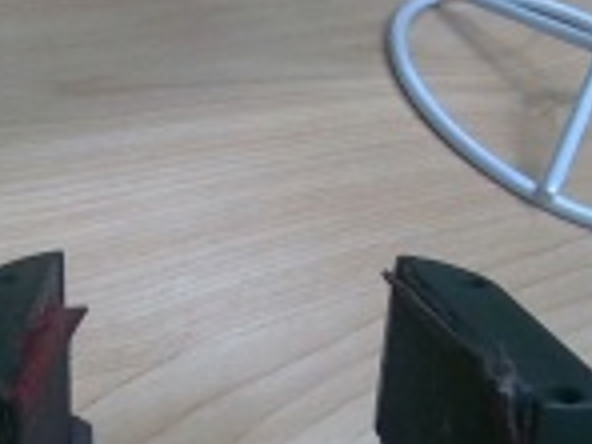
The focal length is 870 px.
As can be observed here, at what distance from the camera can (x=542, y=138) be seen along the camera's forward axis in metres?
0.316

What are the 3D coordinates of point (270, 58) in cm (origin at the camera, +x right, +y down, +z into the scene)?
(-1.0, -5.3, 29.1)

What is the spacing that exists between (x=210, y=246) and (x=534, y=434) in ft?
0.494

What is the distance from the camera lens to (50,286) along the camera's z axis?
0.315 feet

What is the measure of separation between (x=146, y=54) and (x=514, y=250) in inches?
4.90

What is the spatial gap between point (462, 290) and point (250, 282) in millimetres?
123

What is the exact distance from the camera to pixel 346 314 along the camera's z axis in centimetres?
22.3

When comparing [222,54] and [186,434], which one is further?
[222,54]

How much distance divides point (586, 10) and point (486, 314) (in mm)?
346

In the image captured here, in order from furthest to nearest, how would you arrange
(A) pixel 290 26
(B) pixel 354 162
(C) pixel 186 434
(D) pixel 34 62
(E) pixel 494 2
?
1. (E) pixel 494 2
2. (A) pixel 290 26
3. (B) pixel 354 162
4. (D) pixel 34 62
5. (C) pixel 186 434

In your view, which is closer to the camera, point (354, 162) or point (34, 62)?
point (34, 62)

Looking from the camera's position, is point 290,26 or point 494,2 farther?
point 494,2

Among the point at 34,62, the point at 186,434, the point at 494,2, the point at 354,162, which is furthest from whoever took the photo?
the point at 494,2

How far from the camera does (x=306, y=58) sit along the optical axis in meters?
0.299

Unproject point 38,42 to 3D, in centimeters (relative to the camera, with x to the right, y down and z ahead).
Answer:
(-7.7, -5.3, 25.3)

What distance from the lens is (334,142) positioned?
10.71 inches

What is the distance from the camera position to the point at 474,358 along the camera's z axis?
85 millimetres

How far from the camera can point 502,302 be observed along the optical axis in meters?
0.095

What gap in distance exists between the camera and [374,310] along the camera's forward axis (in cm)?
22.7

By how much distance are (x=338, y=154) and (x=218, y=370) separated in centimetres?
9.6

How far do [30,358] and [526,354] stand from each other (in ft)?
0.153

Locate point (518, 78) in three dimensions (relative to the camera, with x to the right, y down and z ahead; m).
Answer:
(0.078, -0.051, 0.340)

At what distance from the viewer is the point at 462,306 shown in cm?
9.4
